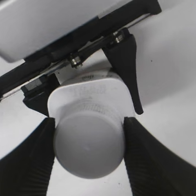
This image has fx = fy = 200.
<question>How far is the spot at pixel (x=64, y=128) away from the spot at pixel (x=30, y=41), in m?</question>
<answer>Roughly 0.05 metres.</answer>
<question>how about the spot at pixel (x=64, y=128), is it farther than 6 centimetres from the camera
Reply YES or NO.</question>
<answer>YES</answer>
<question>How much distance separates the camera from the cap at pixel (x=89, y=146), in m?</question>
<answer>Around 0.10 metres.</answer>
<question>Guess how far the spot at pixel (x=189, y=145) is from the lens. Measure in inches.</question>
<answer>It's roughly 9 inches from the lens.</answer>
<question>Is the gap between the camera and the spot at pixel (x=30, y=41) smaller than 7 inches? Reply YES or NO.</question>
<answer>YES</answer>
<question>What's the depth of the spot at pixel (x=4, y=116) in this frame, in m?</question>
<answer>0.24 metres.</answer>
